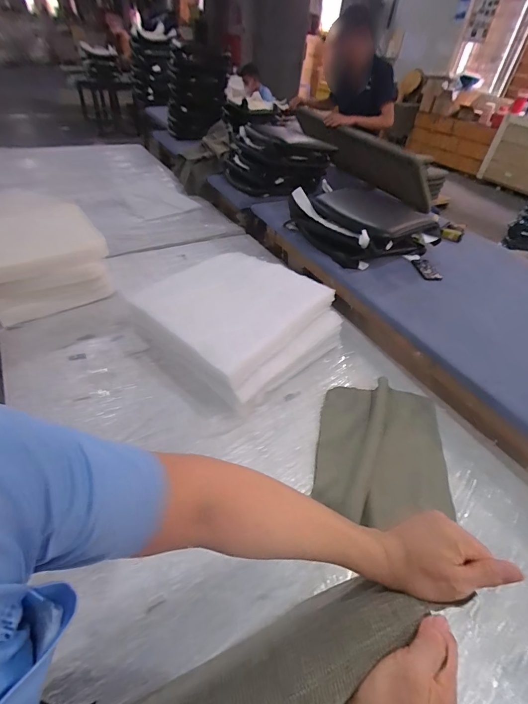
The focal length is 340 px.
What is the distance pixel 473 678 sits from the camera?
2.031 feet

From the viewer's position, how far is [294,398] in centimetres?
107.2

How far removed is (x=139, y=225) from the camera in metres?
1.823

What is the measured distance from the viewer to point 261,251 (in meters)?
1.746

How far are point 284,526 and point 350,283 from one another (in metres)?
1.250

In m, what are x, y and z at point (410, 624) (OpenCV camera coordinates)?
(0.141, 0.261, 0.328)

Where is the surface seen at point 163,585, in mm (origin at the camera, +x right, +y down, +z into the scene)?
(-203, 471, 692)

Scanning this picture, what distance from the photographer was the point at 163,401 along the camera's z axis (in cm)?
101.7

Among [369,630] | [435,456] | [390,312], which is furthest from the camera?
[390,312]

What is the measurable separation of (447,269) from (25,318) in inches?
65.88

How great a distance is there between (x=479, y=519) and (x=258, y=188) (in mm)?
1827

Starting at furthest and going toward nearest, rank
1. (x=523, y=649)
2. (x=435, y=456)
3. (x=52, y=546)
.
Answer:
(x=435, y=456)
(x=523, y=649)
(x=52, y=546)

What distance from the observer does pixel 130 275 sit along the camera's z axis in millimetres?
1520

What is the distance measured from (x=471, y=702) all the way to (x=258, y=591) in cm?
40.5

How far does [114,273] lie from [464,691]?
1664 mm

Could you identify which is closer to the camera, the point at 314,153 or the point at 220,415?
the point at 220,415

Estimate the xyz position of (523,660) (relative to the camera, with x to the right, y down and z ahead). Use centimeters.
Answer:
(48.0, 57.0, 63.3)

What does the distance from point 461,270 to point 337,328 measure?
699 millimetres

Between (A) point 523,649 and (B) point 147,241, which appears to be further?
(B) point 147,241

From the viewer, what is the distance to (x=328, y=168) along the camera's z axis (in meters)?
1.954

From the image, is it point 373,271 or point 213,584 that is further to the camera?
point 373,271

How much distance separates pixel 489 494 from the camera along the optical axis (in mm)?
895

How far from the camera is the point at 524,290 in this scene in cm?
145.6
